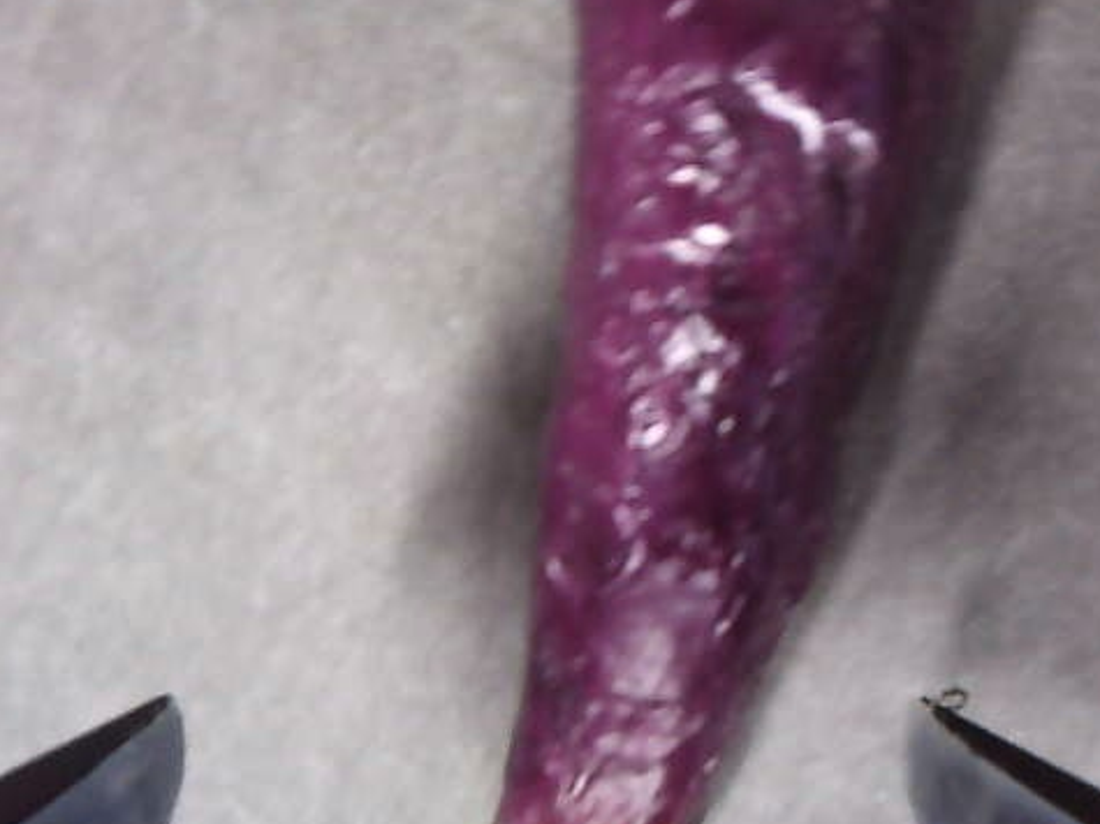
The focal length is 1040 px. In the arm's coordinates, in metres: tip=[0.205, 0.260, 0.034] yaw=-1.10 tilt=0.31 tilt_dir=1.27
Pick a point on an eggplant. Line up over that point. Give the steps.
Eggplant: pixel (760, 107)
Going straight down, the gripper lands at: (555, 724)
Error right in the image ≈ 0.023 m
Error up in the image ≈ 0.071 m
Image right, in the arm's axes = (cos(yaw), sin(yaw)) = (cos(-1.10), sin(-1.10)) = (0.454, -0.891)
Image up, in the arm's axes = (-sin(yaw), cos(yaw)) = (0.891, 0.454)
Move = error right × image right + error up × image up = 0.023 × (0.454, -0.891) + 0.071 × (0.891, 0.454) = (0.074, 0.012) m
New position = tip + move = (0.205, 0.260) + (0.074, 0.012) = (0.279, 0.272) m
Distance to move = √(0.074² + 0.012²) = 0.075 m
Lined up to begin with (within 0.02 m)? 0.075 ≥ 0.02, so no
